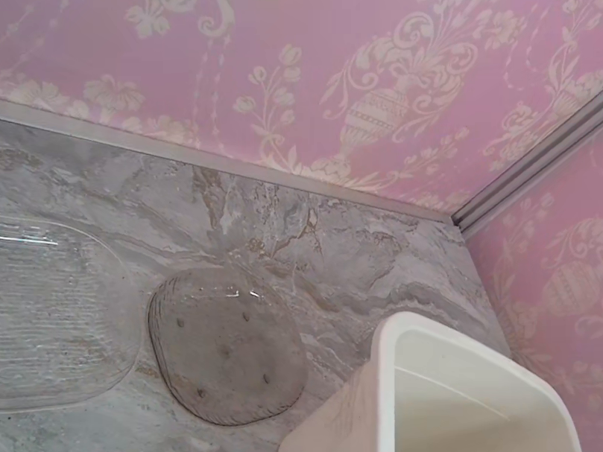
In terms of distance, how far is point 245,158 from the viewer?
0.649 meters

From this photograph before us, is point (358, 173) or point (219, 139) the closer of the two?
point (219, 139)

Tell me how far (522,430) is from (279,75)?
423mm

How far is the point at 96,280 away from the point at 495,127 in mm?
560

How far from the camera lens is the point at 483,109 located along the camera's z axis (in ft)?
2.280

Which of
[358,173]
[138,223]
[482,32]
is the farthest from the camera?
[358,173]

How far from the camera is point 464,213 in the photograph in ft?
2.930

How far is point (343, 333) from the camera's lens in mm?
567

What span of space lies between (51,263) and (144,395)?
0.122 meters

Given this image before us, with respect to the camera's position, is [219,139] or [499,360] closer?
[499,360]

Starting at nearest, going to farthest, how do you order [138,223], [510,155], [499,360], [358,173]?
[499,360], [138,223], [358,173], [510,155]

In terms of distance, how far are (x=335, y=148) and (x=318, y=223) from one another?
0.102 meters

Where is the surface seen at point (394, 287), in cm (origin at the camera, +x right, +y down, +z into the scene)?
(13.0, 7.8, 66.9)

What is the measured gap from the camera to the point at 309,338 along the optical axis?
0.537 m

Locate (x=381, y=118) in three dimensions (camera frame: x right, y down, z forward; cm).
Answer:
(10.8, -12.6, 65.9)

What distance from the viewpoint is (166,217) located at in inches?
20.88

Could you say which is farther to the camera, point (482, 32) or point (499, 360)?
point (482, 32)

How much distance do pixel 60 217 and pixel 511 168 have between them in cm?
66.4

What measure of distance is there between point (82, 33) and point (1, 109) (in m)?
0.092

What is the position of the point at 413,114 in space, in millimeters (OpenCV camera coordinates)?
(152, -135, 670)

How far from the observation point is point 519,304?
0.811 m

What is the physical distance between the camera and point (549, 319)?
760 mm

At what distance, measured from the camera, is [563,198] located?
77.2 cm
